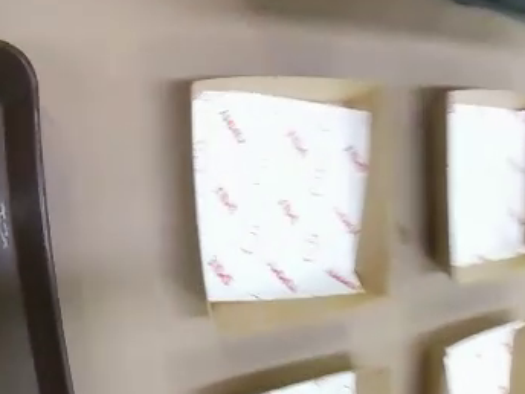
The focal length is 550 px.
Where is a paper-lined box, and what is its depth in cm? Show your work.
Position in the image: (289, 150)
Endpoints: (290, 78), (290, 321)
Span in pixels = 321 - 78 = 243 px
Real span: about 15.4 cm
Distance = focal length * real span / span in pixels = 550 * 15.4 / 243 = 34.9 cm
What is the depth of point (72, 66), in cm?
27.7
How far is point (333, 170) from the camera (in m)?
0.366
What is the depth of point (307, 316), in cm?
35.9
